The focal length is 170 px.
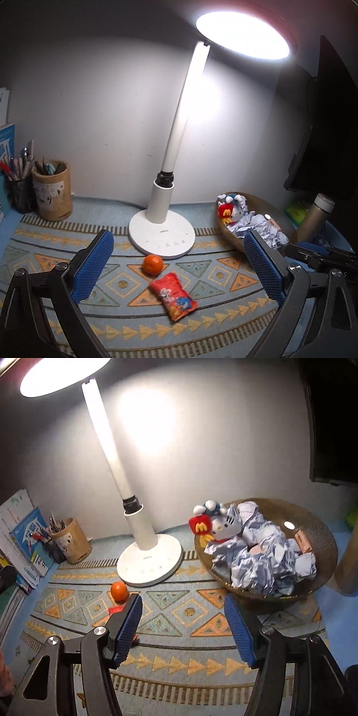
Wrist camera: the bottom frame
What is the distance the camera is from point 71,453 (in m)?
0.35

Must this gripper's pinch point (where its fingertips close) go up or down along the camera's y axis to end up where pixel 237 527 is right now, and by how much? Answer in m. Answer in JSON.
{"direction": "up", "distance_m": 0.066}

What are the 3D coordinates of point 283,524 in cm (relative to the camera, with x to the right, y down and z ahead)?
(23.3, -3.2, 32.9)

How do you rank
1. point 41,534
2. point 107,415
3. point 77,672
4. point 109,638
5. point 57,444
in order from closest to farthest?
point 109,638
point 77,672
point 107,415
point 57,444
point 41,534

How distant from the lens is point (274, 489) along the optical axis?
34.7 cm

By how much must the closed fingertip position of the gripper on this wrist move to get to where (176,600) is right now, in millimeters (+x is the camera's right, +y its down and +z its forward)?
(-9, 66, 166)

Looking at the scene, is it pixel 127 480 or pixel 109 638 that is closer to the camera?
pixel 109 638

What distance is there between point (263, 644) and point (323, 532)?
1.008 ft

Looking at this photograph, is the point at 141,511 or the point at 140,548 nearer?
the point at 141,511

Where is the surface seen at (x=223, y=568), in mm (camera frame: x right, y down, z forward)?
(65, 44, 237)

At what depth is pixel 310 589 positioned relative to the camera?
176 mm

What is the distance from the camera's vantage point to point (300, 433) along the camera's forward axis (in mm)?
248

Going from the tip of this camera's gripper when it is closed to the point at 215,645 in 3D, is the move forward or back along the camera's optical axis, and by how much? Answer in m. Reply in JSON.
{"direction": "forward", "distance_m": 0.083}

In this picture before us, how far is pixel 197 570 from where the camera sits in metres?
0.34

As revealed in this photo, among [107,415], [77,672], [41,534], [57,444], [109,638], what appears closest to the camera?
[109,638]

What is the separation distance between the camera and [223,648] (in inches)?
7.94

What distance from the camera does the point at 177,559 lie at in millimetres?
351

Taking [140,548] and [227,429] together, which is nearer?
[227,429]

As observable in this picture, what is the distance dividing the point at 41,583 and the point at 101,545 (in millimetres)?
275

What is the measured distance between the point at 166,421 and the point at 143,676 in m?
0.46

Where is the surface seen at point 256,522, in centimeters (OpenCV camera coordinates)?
(15.7, -3.3, 32.2)

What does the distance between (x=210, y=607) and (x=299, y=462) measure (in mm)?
369

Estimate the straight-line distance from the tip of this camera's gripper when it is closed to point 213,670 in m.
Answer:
0.15

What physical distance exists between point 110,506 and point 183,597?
312 mm

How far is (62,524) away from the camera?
40.2 centimetres

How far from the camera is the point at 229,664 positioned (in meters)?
0.18

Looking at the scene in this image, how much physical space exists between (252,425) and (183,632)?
40.9cm
